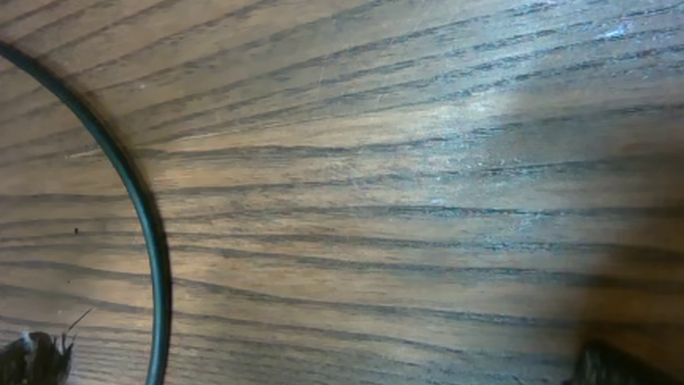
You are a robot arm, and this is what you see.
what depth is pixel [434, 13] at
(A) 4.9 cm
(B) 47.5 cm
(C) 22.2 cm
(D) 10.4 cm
D

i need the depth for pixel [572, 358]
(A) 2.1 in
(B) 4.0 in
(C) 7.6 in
B

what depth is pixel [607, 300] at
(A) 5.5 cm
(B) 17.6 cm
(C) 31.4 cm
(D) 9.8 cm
D

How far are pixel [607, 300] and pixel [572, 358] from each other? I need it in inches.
0.5 in

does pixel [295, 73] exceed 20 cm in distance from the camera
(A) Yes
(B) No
B

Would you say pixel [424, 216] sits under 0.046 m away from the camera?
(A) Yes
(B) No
B

